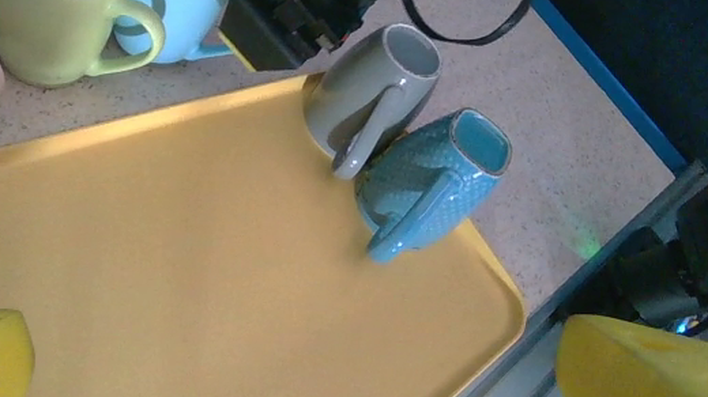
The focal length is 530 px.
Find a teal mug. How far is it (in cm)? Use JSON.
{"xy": [437, 174], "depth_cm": 35.4}
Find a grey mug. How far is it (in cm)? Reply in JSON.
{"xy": [364, 101], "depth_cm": 38.8}
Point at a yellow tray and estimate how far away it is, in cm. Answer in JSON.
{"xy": [219, 331], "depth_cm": 32.6}
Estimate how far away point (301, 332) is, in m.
0.348
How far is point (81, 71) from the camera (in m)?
0.360
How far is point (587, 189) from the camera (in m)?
0.561
